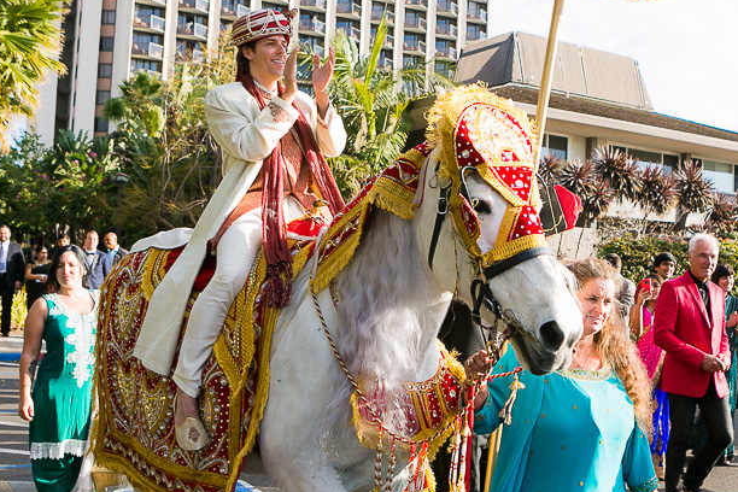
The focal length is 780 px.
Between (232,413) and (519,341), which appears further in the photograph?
(232,413)

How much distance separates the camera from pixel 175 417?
3172mm

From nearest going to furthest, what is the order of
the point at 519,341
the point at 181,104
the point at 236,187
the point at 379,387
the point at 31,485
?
the point at 519,341, the point at 379,387, the point at 236,187, the point at 31,485, the point at 181,104

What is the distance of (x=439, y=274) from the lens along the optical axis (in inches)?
101

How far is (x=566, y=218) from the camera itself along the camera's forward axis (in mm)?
2946

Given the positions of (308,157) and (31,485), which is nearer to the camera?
(308,157)

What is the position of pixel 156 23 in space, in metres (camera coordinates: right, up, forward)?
(-16.05, 16.83, 59.24)

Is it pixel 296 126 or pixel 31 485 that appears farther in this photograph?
pixel 31 485

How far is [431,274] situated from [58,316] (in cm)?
341

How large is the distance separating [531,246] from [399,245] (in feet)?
1.82

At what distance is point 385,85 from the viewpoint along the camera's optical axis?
17310mm

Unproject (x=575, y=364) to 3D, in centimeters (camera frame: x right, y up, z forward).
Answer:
(87, -50, 325)

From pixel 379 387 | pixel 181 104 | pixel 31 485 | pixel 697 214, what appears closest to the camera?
pixel 379 387

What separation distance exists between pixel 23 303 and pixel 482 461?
16761 millimetres

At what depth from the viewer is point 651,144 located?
29947 mm

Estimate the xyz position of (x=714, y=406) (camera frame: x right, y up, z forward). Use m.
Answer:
(2.66, -1.24, 5.96)

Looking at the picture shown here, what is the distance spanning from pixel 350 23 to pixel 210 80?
167ft

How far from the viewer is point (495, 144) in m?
2.41

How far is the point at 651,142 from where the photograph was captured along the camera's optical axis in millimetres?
29823

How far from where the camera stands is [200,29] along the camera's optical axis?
62.0 m

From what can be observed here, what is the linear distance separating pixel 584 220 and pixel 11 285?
15094 millimetres

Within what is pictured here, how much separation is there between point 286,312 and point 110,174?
31.5 metres

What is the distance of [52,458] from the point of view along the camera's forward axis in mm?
4973
